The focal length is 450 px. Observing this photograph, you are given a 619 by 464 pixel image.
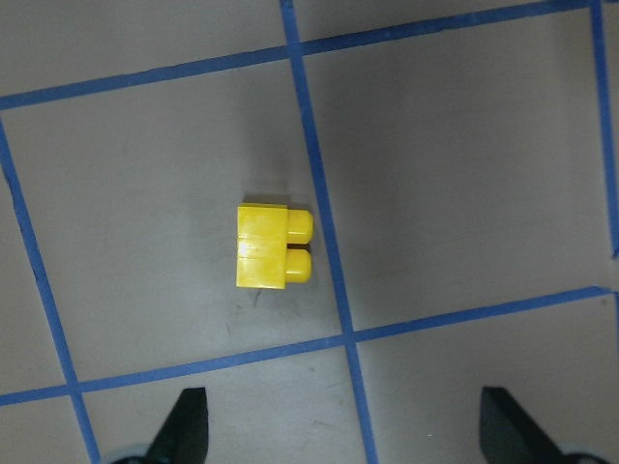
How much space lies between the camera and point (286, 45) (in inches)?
13.33

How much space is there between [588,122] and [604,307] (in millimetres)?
161

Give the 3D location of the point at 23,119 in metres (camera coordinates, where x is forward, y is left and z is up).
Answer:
(0.339, 0.221, 0.085)

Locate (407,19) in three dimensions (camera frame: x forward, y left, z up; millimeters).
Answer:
(339, -71, 161)

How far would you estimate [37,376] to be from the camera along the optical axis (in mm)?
376

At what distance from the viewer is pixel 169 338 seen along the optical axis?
375mm

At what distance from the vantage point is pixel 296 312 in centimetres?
37.6

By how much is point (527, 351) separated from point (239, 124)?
0.313m

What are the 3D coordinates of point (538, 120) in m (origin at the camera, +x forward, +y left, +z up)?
(0.358, -0.180, 0.089)

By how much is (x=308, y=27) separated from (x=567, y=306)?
31.7 cm

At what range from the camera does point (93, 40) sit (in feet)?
1.087

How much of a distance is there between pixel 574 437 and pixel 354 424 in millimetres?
205

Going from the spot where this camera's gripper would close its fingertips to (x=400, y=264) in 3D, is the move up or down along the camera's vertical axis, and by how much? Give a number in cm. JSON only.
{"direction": "up", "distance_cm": 3.1}

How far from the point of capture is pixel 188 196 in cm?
35.6

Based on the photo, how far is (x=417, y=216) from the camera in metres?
0.367

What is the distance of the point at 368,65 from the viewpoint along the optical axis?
34.4 centimetres

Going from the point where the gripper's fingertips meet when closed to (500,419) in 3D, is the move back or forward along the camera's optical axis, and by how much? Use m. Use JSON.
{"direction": "back", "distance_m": 0.031}

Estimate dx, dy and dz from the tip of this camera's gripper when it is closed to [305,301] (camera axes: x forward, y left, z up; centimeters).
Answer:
(21.5, 1.9, 0.0)

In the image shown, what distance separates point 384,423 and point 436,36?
0.327 metres

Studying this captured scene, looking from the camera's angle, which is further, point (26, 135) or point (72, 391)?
point (72, 391)

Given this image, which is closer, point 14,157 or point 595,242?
point 14,157

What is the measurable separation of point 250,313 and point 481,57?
0.905ft

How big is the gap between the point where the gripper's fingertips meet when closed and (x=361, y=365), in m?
0.236

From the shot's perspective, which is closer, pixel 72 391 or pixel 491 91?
pixel 491 91

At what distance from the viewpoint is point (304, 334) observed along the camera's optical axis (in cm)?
38.0
